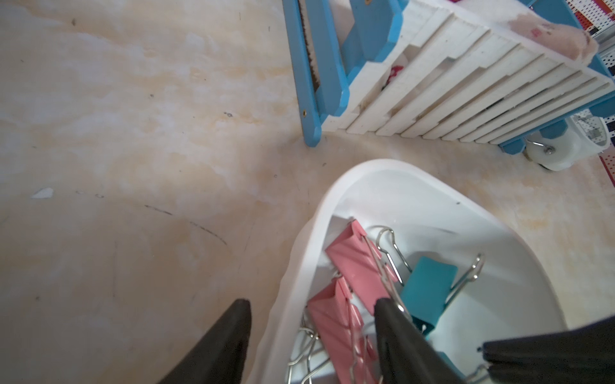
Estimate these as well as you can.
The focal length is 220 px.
Question: Measure how far the pink folding binder clip near x=334, y=314 sits above or below the gripper's centerline in the wrist view. No need to be exact.
Answer: down 1 inch

Question: How far off are the gripper fingertips from the crib near x=481, y=85? No need to be exact.
Answer: about 7 inches

Question: Which way must you shift to be aligned with the pink folding binder clip near x=334, y=314: left or right?
Answer: right

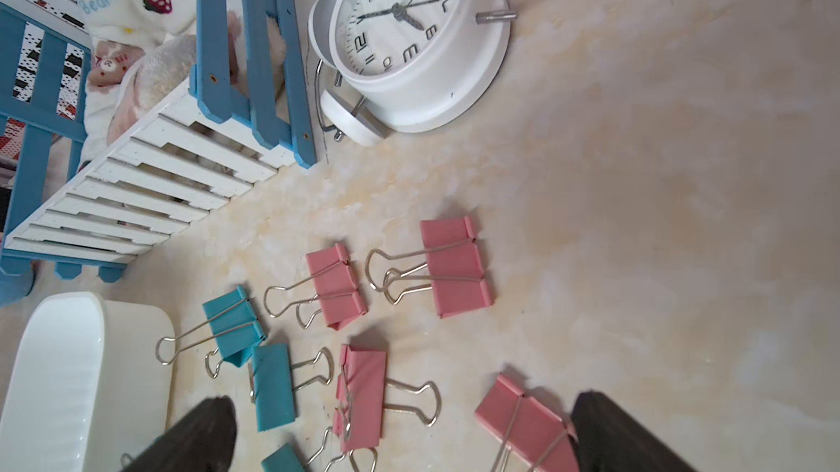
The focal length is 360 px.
Question: Measure how far the white alarm clock near x=418, y=49 sits above or below the gripper's centerline in the wrist view. No need to be exact.
Answer: up 3 inches

Question: How far off are the gripper fingertips from the pink binder clip near x=457, y=286? No need to be exact.
Answer: about 5 inches

Question: Which way must you shift to be aligned with the teal binder clip near x=270, y=365: left or right?
Answer: left

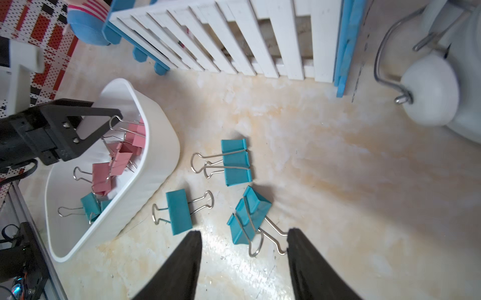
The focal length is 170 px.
Question: How far off are the gripper fingertips from the pink clip near x=122, y=154? No need to be exact.
Answer: about 10 inches

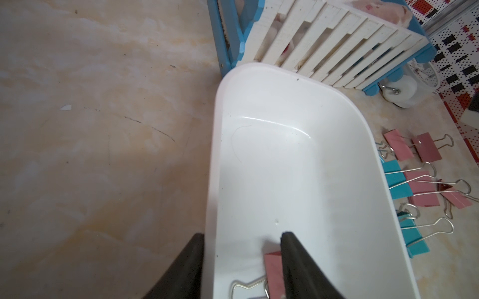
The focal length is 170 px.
Question: How far off are the gripper fingertips from the pink folding binder clip near x=395, y=139? No need to be exact.
Answer: about 13 inches

